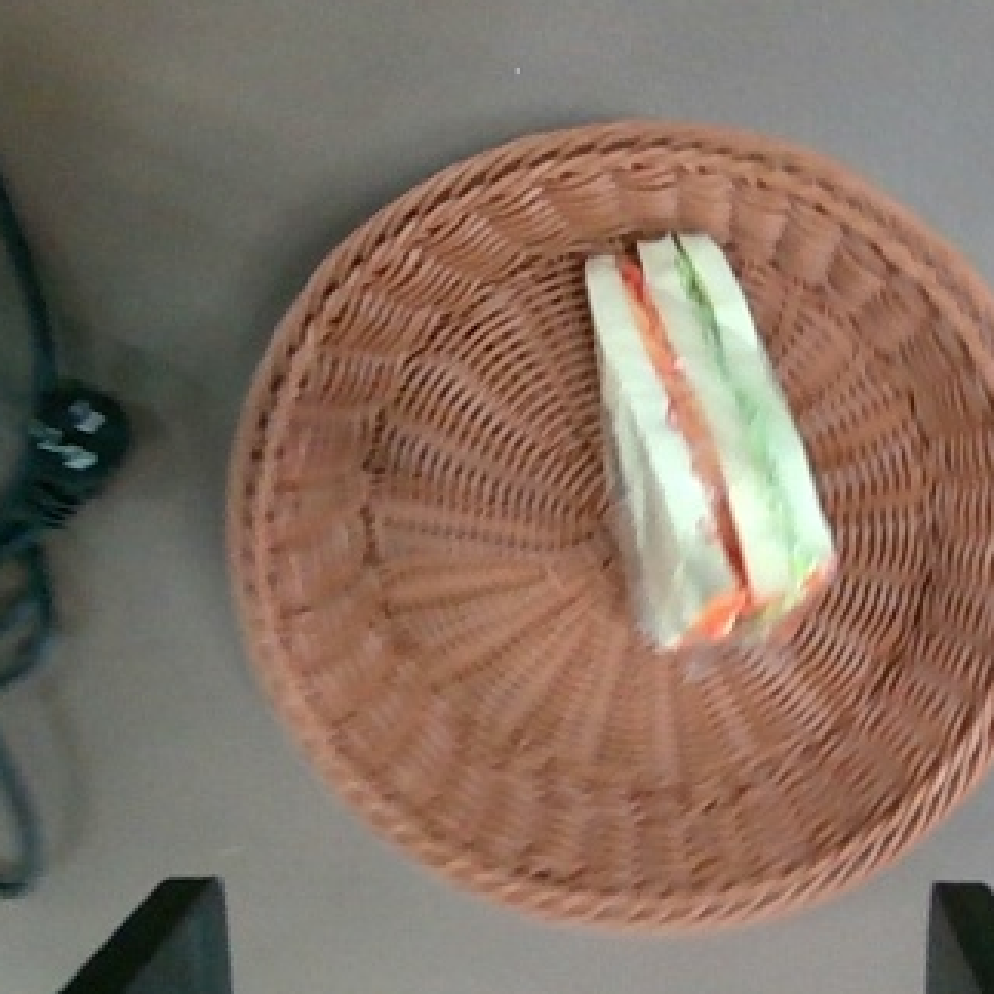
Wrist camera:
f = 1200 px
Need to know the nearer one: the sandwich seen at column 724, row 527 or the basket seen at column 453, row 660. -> the sandwich
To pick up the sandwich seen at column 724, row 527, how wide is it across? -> 6.0 cm
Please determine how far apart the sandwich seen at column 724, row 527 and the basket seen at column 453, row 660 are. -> 16.7 cm
